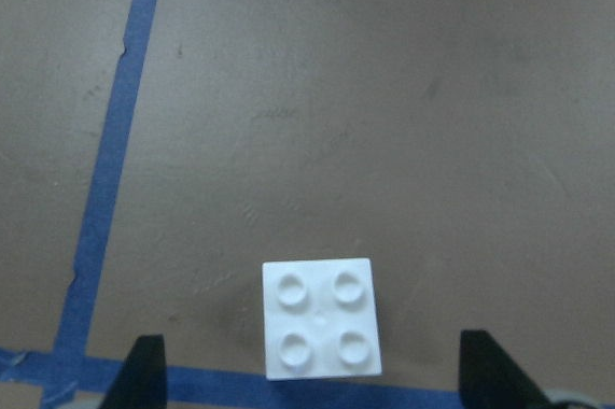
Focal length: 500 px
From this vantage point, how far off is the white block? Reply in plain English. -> The camera is 0.142 meters from the white block.
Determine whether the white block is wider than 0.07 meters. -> No
